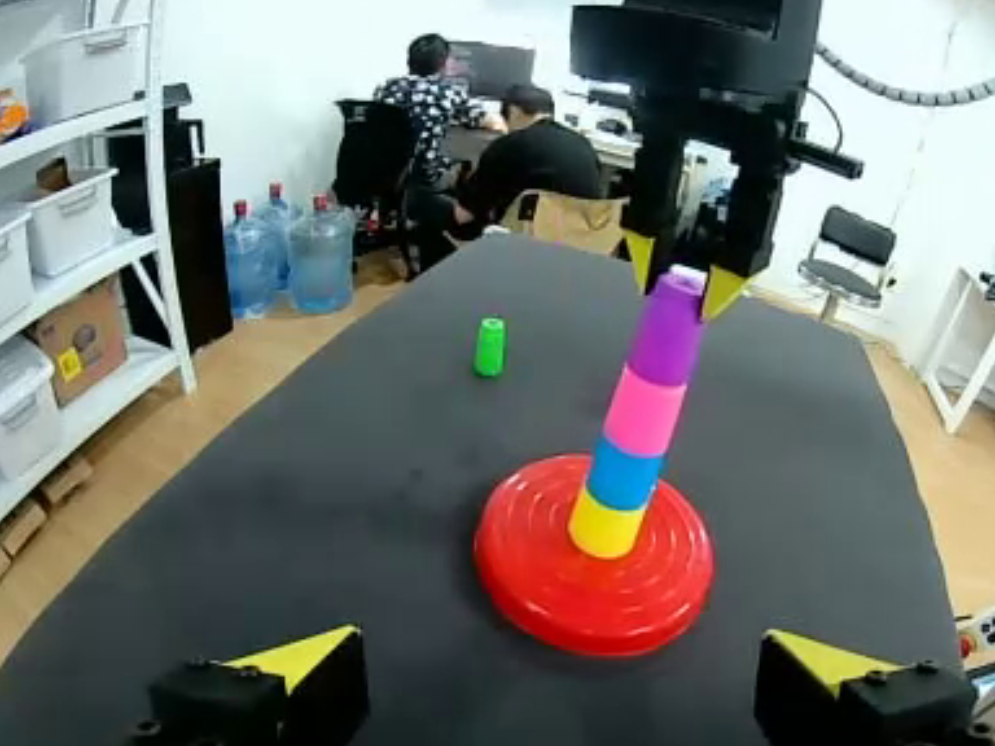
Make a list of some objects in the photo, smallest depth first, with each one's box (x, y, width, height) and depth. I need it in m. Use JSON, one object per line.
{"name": "red round plate", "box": [474, 456, 241, 199], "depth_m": 0.352}
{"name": "green cup", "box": [474, 316, 31, 62], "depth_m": 0.534}
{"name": "black office chair", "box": [332, 98, 85, 182], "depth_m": 1.872}
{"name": "black office chair", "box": [798, 207, 99, 114], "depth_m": 2.092}

